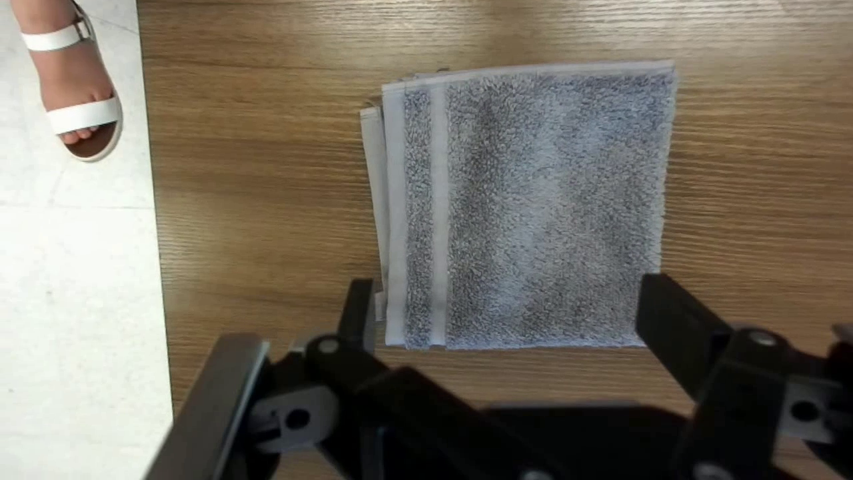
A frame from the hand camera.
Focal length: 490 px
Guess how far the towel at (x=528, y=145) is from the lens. It's 10 in away.
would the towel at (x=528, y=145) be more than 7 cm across yes
